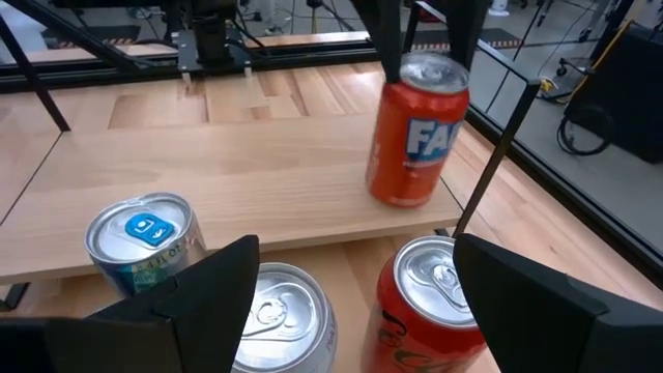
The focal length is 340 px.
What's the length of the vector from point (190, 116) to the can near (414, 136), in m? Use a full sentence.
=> Point (190, 116) and the can near (414, 136) are 0.369 meters apart.
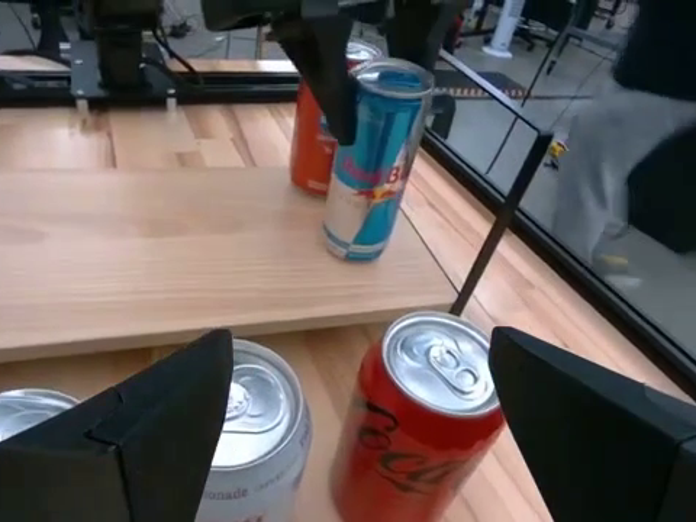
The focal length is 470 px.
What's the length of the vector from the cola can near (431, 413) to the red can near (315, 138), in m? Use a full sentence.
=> The cola can near (431, 413) and the red can near (315, 138) are 0.262 meters apart.
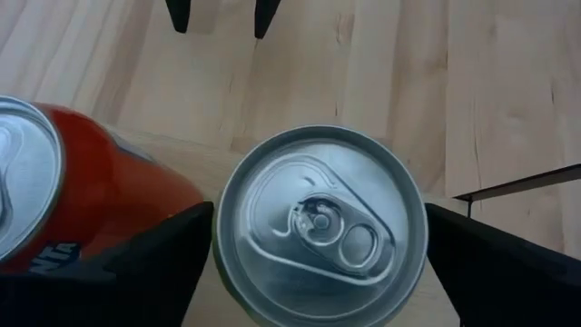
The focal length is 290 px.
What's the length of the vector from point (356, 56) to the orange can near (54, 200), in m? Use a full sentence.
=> Point (356, 56) and the orange can near (54, 200) are 0.259 meters apart.
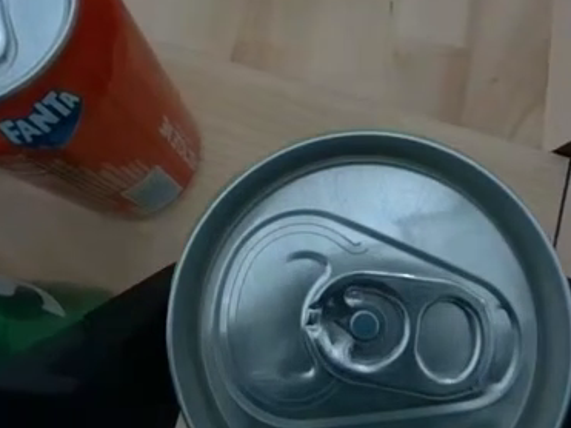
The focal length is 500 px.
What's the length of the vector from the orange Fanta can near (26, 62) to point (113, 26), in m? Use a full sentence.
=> The orange Fanta can near (26, 62) and point (113, 26) are 0.029 meters apart.
